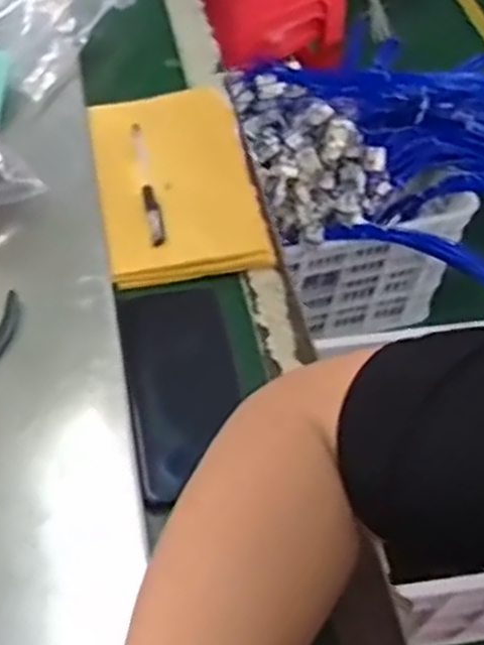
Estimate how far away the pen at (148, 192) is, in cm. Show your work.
Edge pixels: (133, 123), (160, 245)
Actual size across the line of sight ≈ 10.4 cm
Size in the image = sqrt((160 - 133)^2 + (245 - 123)^2) = 125 px
Focal length ≈ 770 px
Depth = focal length * actual size / size in the image = 770 * 10.4 / 125 = 64.1 cm
